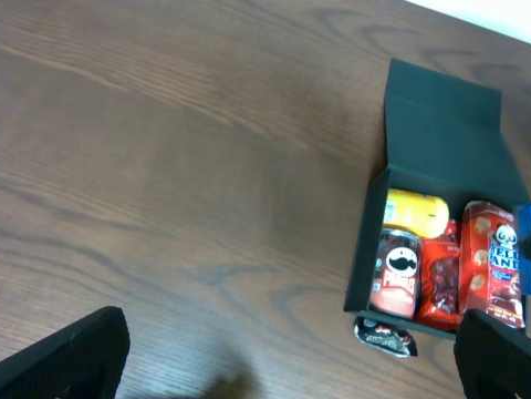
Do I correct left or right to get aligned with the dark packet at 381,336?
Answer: For the dark packet at 381,336, it's right.
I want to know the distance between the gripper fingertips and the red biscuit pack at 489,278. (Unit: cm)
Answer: I'd put it at 40.2 cm.
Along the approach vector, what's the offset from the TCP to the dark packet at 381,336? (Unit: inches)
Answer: Approximately 10.1 in.
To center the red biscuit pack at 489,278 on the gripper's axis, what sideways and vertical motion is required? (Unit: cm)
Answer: Go 23.4 cm right and 19.3 cm down.
